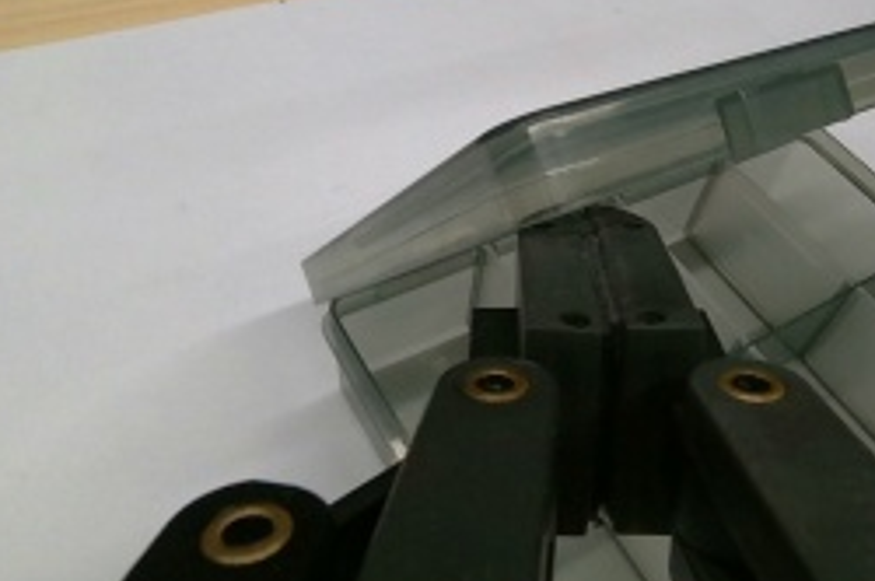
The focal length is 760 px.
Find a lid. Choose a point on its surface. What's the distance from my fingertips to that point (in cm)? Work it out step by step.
Where the fingertips would meet: pixel (597, 313), depth ≈ 11.2 cm
Lid: pixel (617, 145), depth ≈ 8.7 cm
Forward = object depth - fingertip depth = 8.7 - 11.2 = -2.5 cm
Right of the fingertips ≈ 0.0 cm
Down from the fingertips ≈ -2.1 cm
Distance = sqrt(forward^2 + right^2 + down^2) = sqrt((-2.5)^2 + 0.0^2 + (-2.1)^2) = 3.3 cm
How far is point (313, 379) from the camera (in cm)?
23.1
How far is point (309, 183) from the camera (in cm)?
28.1
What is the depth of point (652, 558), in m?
0.209
